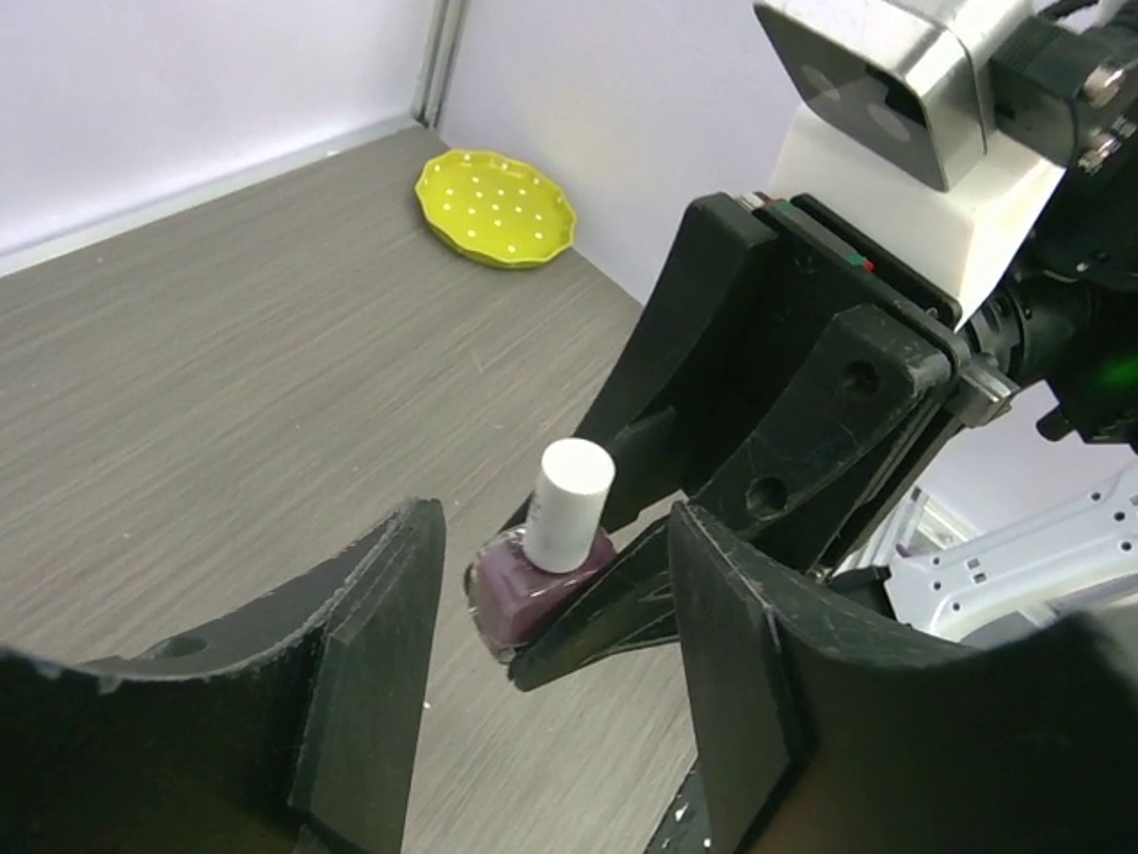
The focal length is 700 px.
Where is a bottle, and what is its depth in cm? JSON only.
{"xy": [523, 577], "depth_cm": 16.9}
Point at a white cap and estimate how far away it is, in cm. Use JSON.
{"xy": [578, 470], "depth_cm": 15.0}
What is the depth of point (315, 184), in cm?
77.8
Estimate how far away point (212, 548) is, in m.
0.52
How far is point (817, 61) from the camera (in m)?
0.13
